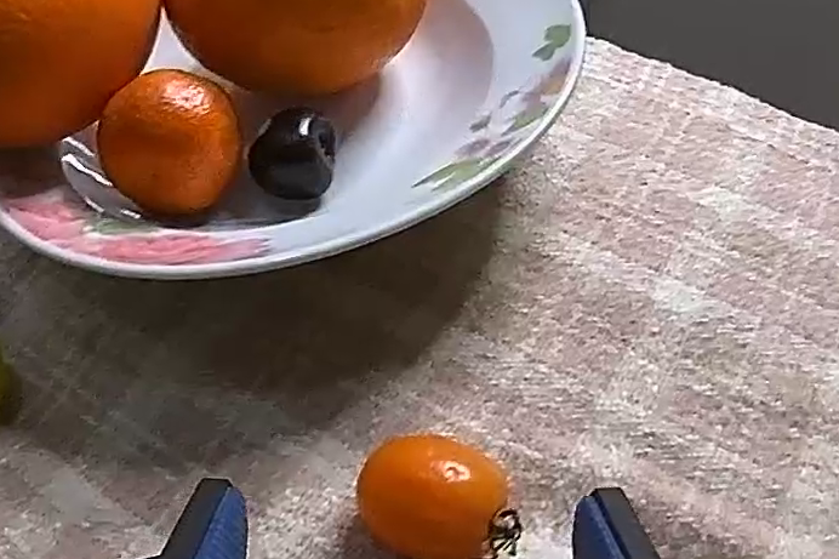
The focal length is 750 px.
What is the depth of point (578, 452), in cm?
15.1
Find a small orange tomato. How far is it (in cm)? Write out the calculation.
Position in the image: (433, 496)
Edges: (358, 475), (522, 527)
Span in the image = √((522 - 358)² + (527 - 475)²) = 172 px
Real span ≈ 3.2 cm
Depth = focal length · real span / span in the image = 750 · 3.2 / 172 = 14.0 cm
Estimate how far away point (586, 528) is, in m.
0.112
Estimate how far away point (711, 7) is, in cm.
46.0
